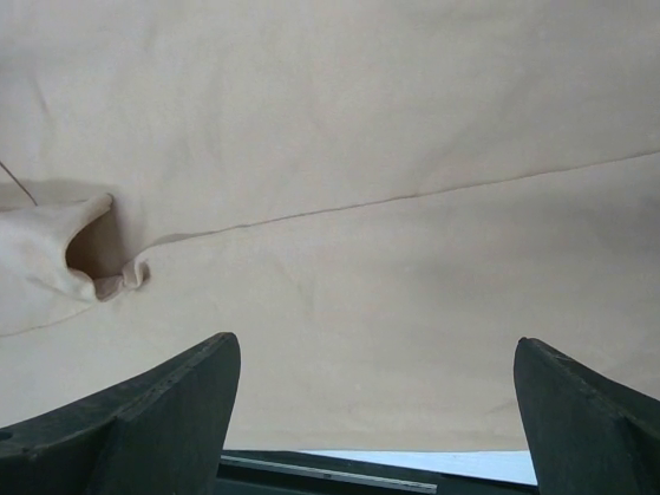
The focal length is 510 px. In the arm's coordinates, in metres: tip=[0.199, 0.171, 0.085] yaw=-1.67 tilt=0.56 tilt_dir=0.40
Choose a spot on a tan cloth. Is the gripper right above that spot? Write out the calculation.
Tan cloth: pixel (394, 207)
Where the gripper would land: (433, 254)
Offset right in the picture ≈ -0.017 m
Offset up in the picture ≈ 0.019 m
Picture right, in the arm's axes = (cos(yaw), sin(yaw)) = (cos(-1.67), sin(-1.67)) = (-0.099, -0.995)
Picture up, in the arm's axes = (-sin(yaw), cos(yaw)) = (0.995, -0.099)
Move = offset right * picture right + offset up * picture up = -0.017 * (-0.099, -0.995) + 0.019 * (0.995, -0.099) = (0.021, 0.015) m
Target = tip + move = (0.199, 0.171) + (0.021, 0.015) = (0.220, 0.186) m
Distance to move = sqrt(0.021^2 + 0.015^2) = 0.026 m
Lined up (within 0.02 m)? 0.026 >= 0.02, so no
